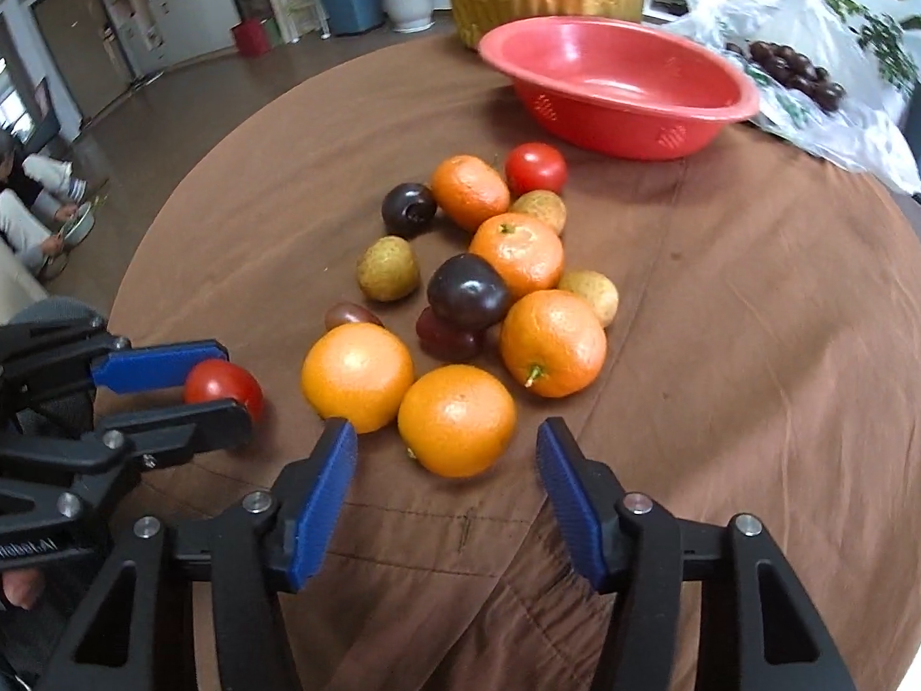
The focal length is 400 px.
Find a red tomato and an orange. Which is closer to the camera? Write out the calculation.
Red tomato: at (531, 166), depth ≈ 18.6 cm
Orange: at (459, 414), depth ≈ 11.6 cm
Comparison: 11.6 < 18.6
Closer: orange
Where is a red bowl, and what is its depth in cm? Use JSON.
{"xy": [622, 89], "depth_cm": 26.7}
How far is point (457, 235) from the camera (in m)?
0.196
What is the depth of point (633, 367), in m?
0.145
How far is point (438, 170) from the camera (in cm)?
18.1
